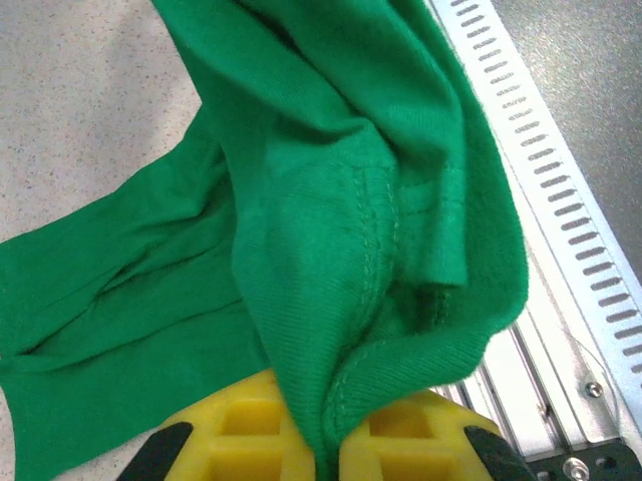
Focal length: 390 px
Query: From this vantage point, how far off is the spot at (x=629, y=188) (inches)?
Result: About 10.3 inches
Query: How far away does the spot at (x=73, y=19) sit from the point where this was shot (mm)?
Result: About 430 millimeters
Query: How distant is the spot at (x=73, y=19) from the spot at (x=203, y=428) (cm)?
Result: About 52.6 centimeters
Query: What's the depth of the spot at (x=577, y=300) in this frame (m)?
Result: About 0.257 meters
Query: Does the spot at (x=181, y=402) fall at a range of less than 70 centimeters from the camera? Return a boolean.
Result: True
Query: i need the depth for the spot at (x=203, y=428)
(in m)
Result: About 0.062 meters
